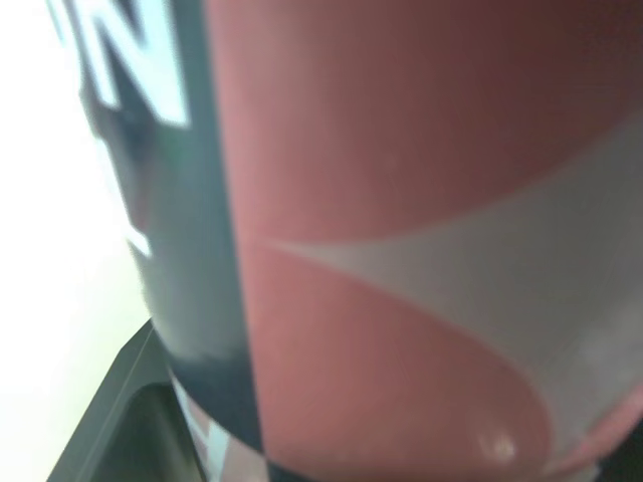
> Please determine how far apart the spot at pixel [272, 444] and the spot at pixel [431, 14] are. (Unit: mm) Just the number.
58
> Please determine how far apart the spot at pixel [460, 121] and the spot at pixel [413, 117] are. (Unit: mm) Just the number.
4
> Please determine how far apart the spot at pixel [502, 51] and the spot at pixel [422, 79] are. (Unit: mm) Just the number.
7
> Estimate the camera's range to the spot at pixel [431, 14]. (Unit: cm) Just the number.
3.2
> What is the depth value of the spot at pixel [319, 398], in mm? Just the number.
51
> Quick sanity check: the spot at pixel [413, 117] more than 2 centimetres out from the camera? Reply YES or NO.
YES
